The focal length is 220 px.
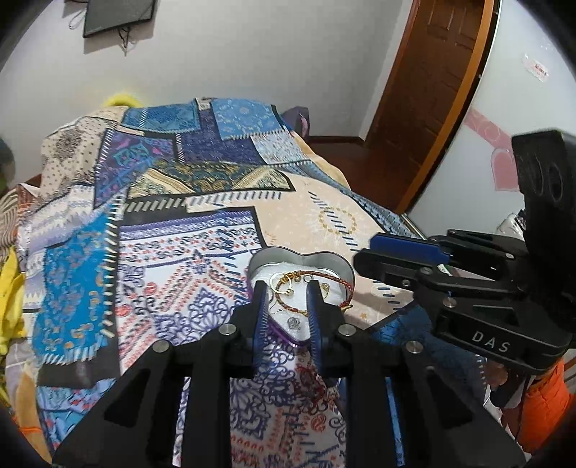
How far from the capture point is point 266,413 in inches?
4.95

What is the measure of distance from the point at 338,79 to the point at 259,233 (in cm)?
173.1

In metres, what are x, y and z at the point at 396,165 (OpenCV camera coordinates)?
(0.956, -0.596, 1.734)

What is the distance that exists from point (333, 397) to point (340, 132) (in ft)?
6.90

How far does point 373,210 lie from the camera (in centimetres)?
33.7

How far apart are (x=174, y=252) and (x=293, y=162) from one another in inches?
16.20

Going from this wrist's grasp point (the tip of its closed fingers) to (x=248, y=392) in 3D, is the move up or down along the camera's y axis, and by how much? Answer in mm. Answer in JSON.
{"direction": "down", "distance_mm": 90}

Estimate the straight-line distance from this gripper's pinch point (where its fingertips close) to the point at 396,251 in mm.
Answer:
80

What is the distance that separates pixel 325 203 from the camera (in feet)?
1.06

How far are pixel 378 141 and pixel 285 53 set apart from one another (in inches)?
46.97

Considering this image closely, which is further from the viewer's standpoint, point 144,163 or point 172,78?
point 172,78

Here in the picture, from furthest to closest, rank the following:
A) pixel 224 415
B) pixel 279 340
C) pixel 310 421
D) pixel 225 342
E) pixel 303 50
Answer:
pixel 303 50 > pixel 279 340 > pixel 310 421 > pixel 225 342 > pixel 224 415

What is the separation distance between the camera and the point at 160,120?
1.740 feet

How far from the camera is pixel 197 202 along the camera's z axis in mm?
256

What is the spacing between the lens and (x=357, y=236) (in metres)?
0.28

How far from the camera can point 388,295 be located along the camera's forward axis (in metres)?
0.22

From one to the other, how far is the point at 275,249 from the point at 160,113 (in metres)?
0.65

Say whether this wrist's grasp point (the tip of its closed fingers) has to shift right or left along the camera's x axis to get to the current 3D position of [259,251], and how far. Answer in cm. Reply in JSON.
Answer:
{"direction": "left", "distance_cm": 2.8}

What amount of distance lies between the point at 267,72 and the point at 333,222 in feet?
4.43

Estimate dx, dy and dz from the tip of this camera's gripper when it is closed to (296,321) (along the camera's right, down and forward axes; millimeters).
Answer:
(6, 38, 41)

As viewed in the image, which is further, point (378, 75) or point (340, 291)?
point (378, 75)

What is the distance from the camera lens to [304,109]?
1.29 metres

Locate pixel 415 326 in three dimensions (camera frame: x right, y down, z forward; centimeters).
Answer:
(13.5, 10.0, 19.2)

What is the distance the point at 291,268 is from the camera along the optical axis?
0.709ft

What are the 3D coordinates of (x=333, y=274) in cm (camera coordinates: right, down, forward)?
(4.4, 4.2, 21.1)

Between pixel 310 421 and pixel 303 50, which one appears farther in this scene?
pixel 303 50

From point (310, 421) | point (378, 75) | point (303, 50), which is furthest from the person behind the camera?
point (378, 75)
